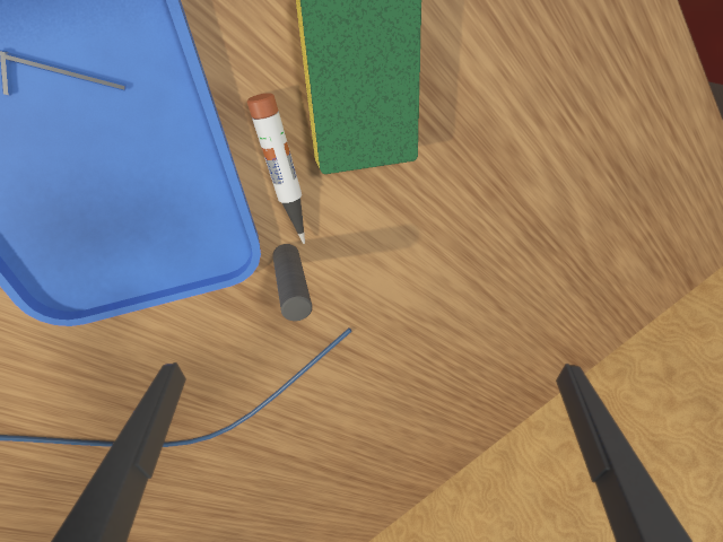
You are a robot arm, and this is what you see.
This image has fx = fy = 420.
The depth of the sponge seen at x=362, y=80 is 0.260 metres.
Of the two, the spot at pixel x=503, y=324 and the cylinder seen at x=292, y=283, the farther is the spot at pixel x=503, y=324.
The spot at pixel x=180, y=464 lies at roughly 0.459 metres from the camera.
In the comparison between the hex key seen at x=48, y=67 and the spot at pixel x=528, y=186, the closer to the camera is the hex key seen at x=48, y=67.
